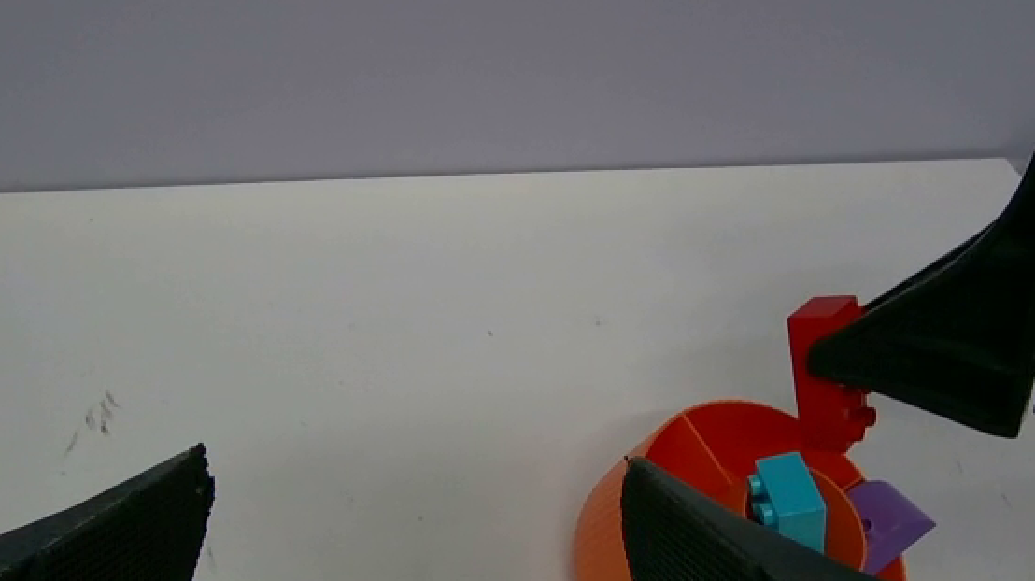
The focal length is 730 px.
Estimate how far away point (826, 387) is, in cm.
31.2
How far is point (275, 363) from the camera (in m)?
0.448
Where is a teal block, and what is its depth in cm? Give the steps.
Location: (785, 497)
Edge pixels: (751, 507), (822, 501)
Apparent size = √((822 - 751)² + (507 - 501)²) = 71 px
Physical size ≈ 2.9 cm
Depth = focal length × physical size / apparent size = 730 × 2.9 / 71 = 29.8 cm
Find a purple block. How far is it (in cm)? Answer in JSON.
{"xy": [893, 522], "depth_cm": 34.3}
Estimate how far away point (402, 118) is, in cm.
50.3
